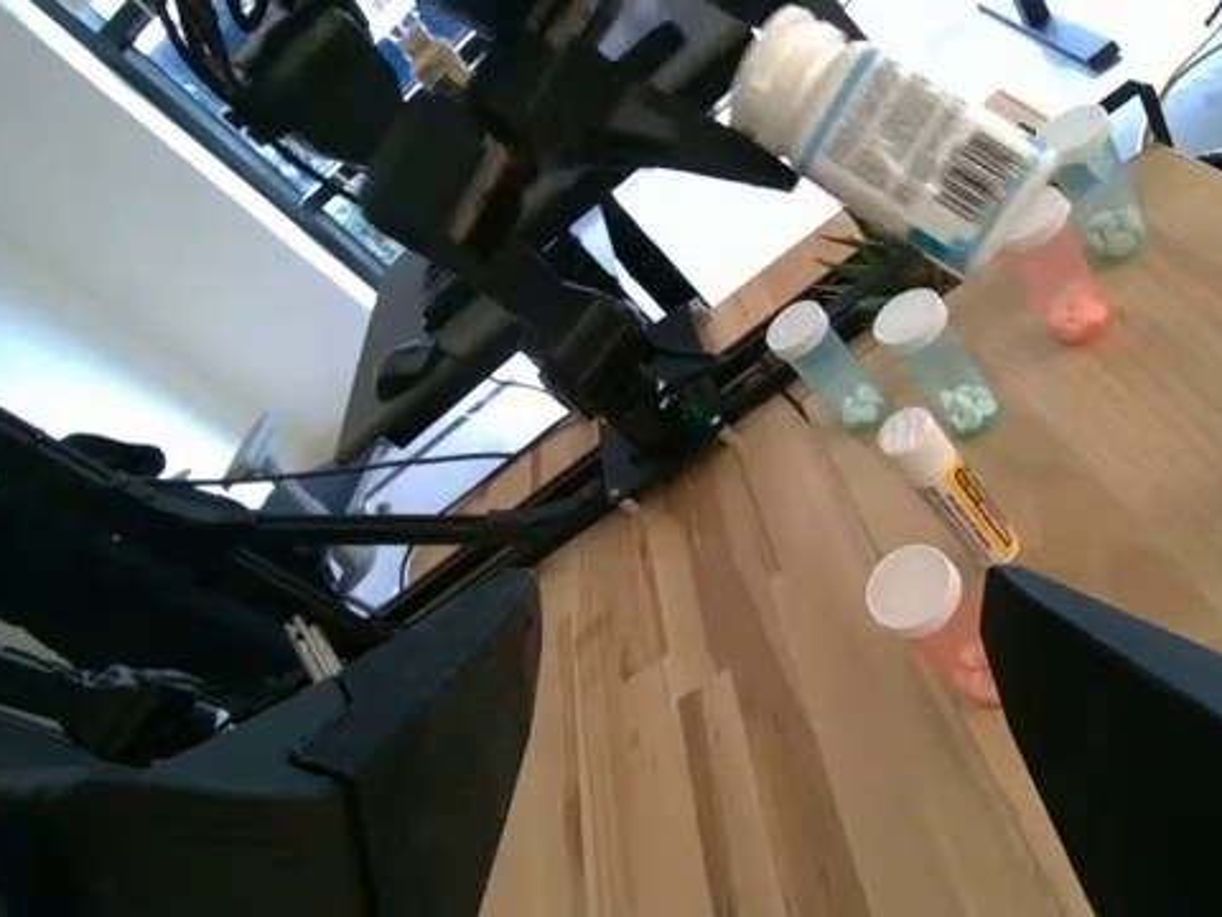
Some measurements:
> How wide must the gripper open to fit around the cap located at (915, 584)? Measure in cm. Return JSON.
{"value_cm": 2.5}
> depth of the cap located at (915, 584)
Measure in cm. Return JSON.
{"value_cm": 23.0}
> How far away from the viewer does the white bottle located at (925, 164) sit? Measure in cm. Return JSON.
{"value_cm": 22.9}
